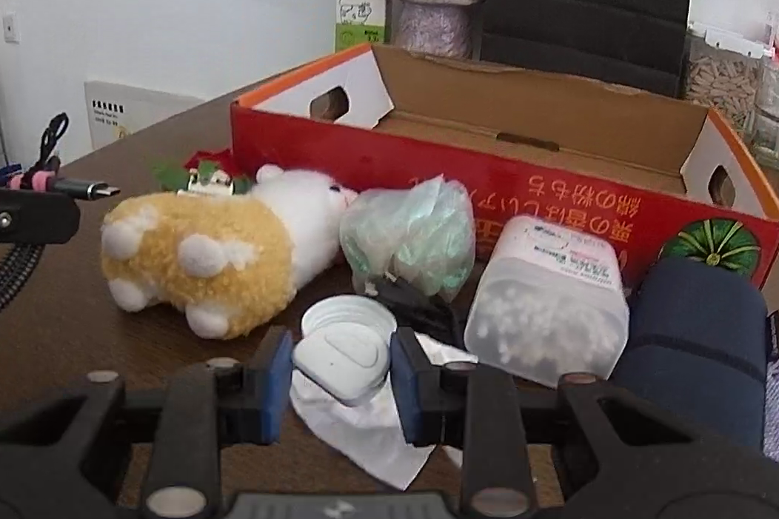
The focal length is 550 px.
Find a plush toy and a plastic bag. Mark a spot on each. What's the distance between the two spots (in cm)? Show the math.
Plush toy: pixel (230, 262), depth: about 22.0 cm
Plastic bag: pixel (415, 235), depth: about 24.6 cm
Offset in the image plane: about 7.9 cm
Depth offset = 24.6 - 22.0 = 2.6 cm
Straight-line distance = sqrt(offset in the image plane^2 + depth offset^2) = sqrt(7.9^2 + 2.6^2) = 8.3 cm
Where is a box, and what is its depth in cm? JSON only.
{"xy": [654, 175], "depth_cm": 43.0}
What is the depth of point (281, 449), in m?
0.20
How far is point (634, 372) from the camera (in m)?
0.18
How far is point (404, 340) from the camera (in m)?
0.13
